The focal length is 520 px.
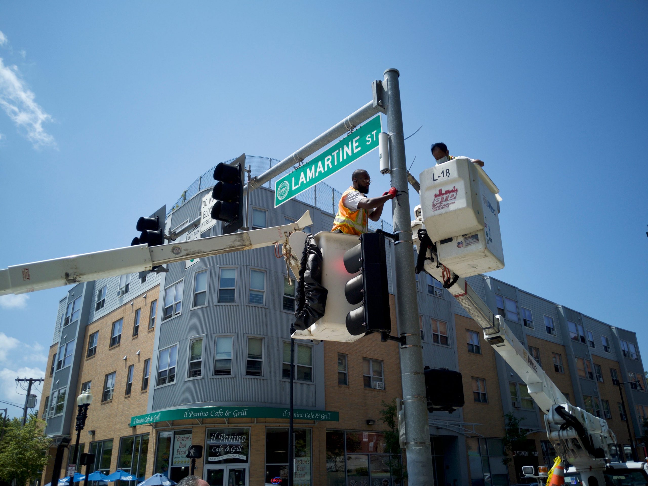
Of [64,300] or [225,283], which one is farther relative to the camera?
[64,300]

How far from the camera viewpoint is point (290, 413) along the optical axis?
20.2 meters

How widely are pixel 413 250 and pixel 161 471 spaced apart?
22611 mm

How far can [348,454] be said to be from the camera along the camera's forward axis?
81.1ft

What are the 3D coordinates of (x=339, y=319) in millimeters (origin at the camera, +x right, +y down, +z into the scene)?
(118, 602, 4125)

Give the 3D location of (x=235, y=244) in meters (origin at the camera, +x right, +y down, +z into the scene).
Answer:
(-0.90, 0.01, 5.38)

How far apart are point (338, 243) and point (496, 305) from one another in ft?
115

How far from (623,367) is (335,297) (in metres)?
52.9

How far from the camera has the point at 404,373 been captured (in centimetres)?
418

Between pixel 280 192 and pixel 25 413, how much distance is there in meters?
58.1

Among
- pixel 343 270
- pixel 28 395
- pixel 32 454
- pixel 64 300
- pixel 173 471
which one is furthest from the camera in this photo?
pixel 28 395

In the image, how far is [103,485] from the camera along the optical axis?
27.4 meters

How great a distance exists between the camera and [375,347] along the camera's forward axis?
93.7ft

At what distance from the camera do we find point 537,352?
3919 cm

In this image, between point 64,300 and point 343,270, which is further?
point 64,300

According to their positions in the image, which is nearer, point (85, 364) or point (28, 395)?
point (85, 364)

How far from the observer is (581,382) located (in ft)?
136

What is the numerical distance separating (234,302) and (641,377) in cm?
4342

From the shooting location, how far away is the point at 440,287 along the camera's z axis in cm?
3403

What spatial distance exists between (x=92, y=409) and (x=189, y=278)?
12491 millimetres

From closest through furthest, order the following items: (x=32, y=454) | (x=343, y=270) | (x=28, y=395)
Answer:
1. (x=343, y=270)
2. (x=32, y=454)
3. (x=28, y=395)

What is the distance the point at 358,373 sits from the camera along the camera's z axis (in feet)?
88.6

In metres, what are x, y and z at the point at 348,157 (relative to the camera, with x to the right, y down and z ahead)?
(0.28, -0.98, 6.02)
